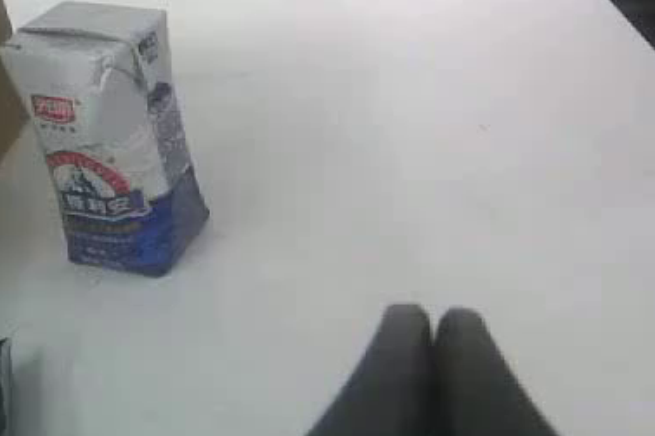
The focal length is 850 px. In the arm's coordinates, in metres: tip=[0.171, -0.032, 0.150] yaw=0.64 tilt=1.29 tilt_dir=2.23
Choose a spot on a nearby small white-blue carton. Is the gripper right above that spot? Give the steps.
Nearby small white-blue carton: at (108, 135)
Spot straight below the gripper: below the image
Gap right in the image ≈ -0.121 m
Gap up in the image ≈ 0.177 m
Image right, in the arm's axes = (cos(yaw), sin(yaw)) = (cos(0.64), sin(0.64)) = (0.802, 0.597)
Image up, in the arm's axes = (-sin(yaw), cos(yaw)) = (-0.597, 0.802)
Move = gap right · image right + gap up · image up = -0.121 · (0.802, 0.597) + 0.177 · (-0.597, 0.802) = (-0.203, 0.070) m
Target = tip + move = (0.171, -0.032) + (-0.203, 0.070) = (-0.032, 0.038) m
Length of the move = √((-0.203)² + 0.070²) = 0.215 m
Lined up (within 0.02 m)? 0.215 ≥ 0.02, so no
